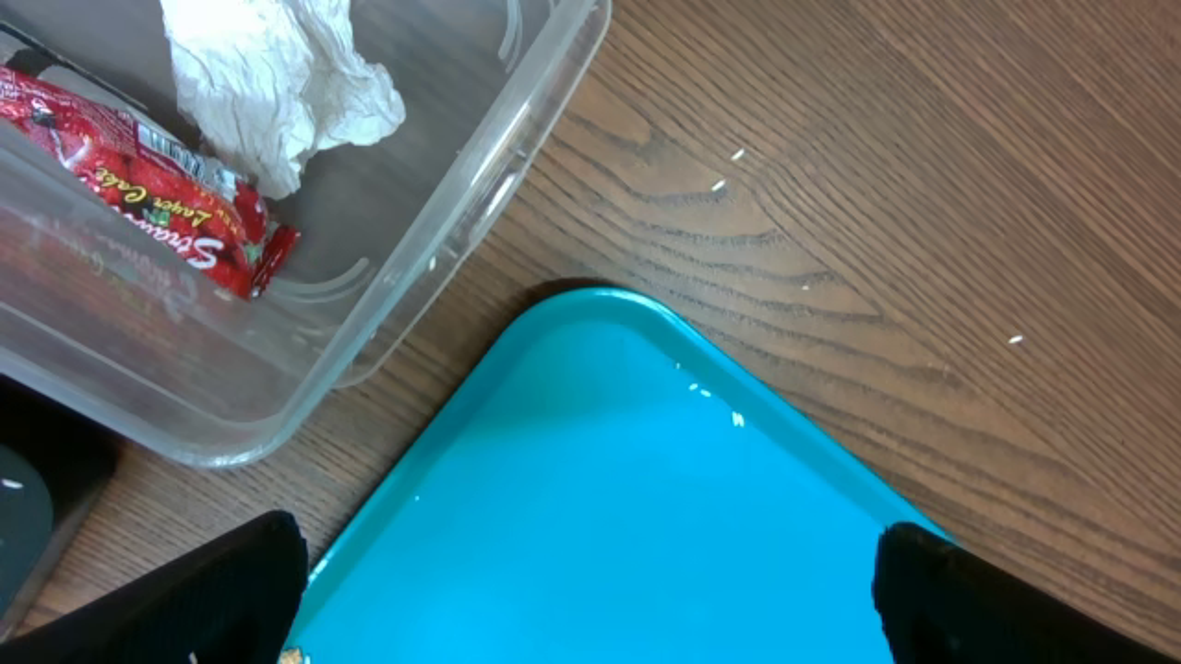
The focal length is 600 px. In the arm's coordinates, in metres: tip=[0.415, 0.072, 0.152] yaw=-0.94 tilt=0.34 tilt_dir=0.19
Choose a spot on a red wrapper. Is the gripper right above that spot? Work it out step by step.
Red wrapper: at (170, 187)
Going straight down, the gripper lands at: (532, 361)
Error right in the image ~ -0.117 m
Error up in the image ~ 0.065 m
Image right, in the arm's axes = (cos(yaw), sin(yaw)) = (cos(-0.94), sin(-0.94)) = (0.590, -0.808)
Image up, in the arm's axes = (-sin(yaw), cos(yaw)) = (0.808, 0.590)
Move = error right * image right + error up * image up = -0.117 * (0.590, -0.808) + 0.065 * (0.808, 0.590) = (-0.017, 0.133) m
Goal = tip + move = (0.415, 0.072) + (-0.017, 0.133) = (0.398, 0.205) m
Length of the move = sqrt((-0.017)**2 + 0.133**2) = 0.134 m
Lined up (within 0.02 m)? 0.134 >= 0.02, so no
